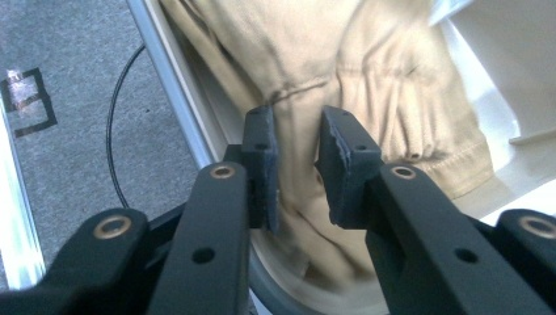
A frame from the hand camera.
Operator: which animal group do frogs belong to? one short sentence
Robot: Frogs are amphibians.
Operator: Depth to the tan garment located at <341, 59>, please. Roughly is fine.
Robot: 12 centimetres.
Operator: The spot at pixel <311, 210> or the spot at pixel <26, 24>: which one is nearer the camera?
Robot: The closer one is the spot at pixel <311, 210>.
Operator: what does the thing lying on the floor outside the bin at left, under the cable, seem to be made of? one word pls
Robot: Carpet
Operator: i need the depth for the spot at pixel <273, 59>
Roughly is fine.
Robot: About 10 centimetres from the camera.
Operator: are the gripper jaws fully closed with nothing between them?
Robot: No, there's fabric between them.
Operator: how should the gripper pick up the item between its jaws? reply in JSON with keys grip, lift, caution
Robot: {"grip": "pinch a bunched fold firmly", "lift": "straight up and slowly", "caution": "keep it from snagging on the rim"}
